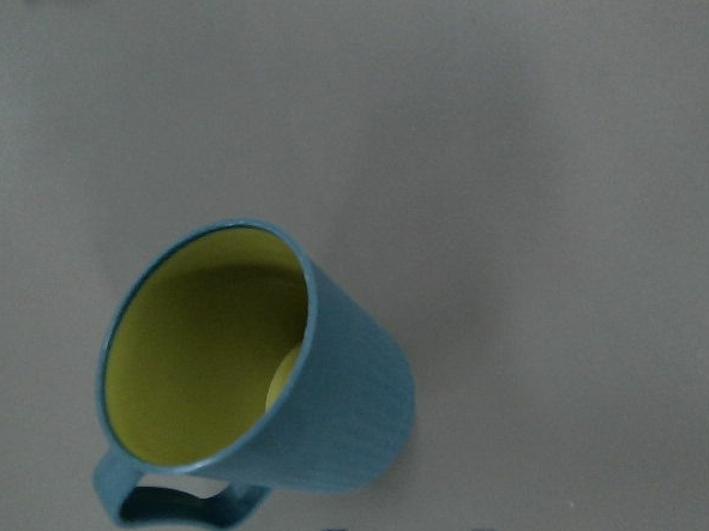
From where the picture was taken, the surface at 599,246 is about 24 cm away.
Measured from the camera, the surface at 312,237 is 27 cm away.
In camera coordinates, the surface at 430,215 has a depth of 26 cm.
The estimated depth of the surface at 466,525 from the camera is 26 cm.
From the viewpoint of this photo, the surface at 170,90 is 28 cm away.
The surface at 682,493 lies at roughly 24 cm from the camera.
